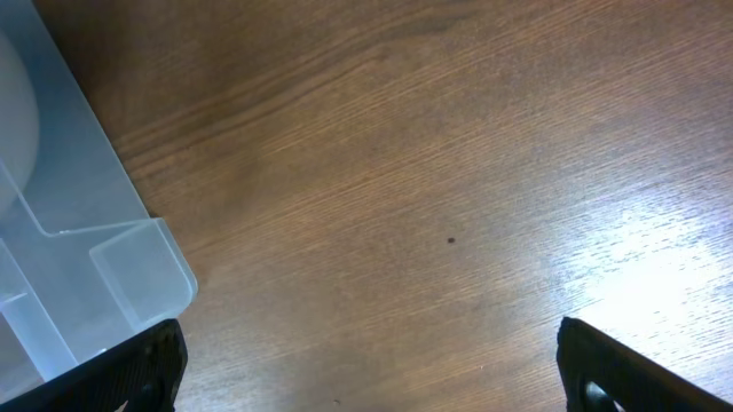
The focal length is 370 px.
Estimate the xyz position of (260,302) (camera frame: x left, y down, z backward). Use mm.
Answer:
(82, 79, -298)

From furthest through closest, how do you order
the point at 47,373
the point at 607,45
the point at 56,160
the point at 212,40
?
the point at 47,373 → the point at 56,160 → the point at 212,40 → the point at 607,45

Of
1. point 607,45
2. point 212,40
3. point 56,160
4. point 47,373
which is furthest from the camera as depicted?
point 47,373

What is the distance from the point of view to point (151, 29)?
0.887 feet

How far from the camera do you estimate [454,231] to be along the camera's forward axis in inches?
10.67

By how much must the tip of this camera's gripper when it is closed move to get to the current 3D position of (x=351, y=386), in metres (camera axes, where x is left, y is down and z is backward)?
(0.010, 0.113, -0.207)

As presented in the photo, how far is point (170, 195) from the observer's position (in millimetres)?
291

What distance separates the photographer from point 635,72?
0.789ft

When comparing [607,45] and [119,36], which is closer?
[607,45]

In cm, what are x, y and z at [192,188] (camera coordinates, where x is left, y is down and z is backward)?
(13.2, -1.3, -28.8)

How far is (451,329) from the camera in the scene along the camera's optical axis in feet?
0.931

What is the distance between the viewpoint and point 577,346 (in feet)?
0.272

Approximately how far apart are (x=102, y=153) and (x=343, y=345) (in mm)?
242

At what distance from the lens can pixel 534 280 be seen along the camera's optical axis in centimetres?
27.1

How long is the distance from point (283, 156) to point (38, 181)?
0.207 meters

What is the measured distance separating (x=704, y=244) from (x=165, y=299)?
406 millimetres

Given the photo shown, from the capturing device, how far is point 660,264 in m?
0.259

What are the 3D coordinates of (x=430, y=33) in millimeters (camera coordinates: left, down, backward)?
(-45, -116, -250)

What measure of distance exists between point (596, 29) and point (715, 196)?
138 mm

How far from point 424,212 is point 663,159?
0.536 feet

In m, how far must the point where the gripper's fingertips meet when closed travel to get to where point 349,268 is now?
0.190

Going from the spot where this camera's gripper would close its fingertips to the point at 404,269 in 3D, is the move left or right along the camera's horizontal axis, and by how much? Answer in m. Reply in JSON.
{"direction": "right", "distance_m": 0.032}

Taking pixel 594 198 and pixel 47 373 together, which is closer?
pixel 594 198

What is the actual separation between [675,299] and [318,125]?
0.283m

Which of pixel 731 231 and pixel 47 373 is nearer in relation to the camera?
pixel 731 231

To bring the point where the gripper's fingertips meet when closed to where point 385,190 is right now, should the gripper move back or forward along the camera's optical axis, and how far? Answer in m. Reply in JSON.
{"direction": "forward", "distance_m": 0.177}

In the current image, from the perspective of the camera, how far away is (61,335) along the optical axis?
324 mm
